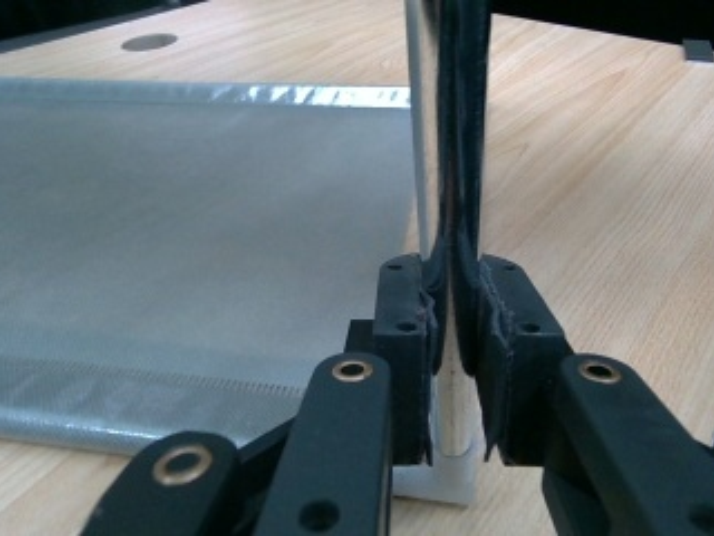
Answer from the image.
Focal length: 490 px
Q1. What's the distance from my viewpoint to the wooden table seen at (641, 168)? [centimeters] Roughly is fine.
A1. 25 centimeters

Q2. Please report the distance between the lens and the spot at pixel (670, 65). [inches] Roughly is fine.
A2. 14 inches

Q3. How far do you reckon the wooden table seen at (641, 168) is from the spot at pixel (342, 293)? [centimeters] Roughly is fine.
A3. 18 centimeters

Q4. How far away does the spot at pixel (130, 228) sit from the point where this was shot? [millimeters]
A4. 246 millimeters

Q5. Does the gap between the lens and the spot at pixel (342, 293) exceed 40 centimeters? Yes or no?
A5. No

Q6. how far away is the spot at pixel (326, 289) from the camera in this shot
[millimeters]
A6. 202 millimeters

